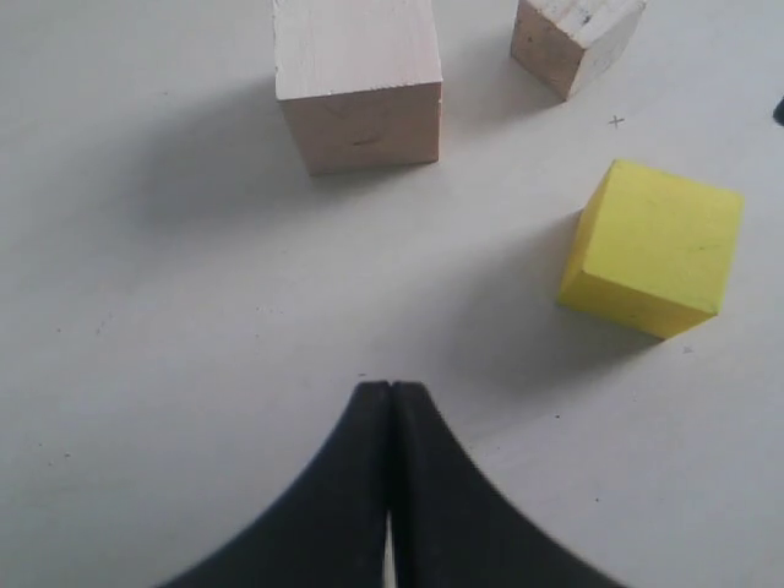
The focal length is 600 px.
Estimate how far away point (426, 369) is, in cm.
31.8
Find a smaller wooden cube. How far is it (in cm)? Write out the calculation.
Pixel: (573, 39)
Edge pixels: (512, 50), (622, 50)
Size in the image = 622 − 512 = 110 px
Real size ≈ 6.1 cm
Distance = focal length × real size / size in the image = 600 × 6.1 / 110 = 33.3 cm
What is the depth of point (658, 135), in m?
0.35
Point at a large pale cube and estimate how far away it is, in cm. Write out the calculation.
Pixel: (357, 81)
Edge pixels: (276, 88), (441, 82)
Size in the image = √((441 − 276)² + (88 − 82)²) = 165 px
Real size ≈ 7.8 cm
Distance = focal length × real size / size in the image = 600 × 7.8 / 165 = 28.4 cm
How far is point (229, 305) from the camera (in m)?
0.34
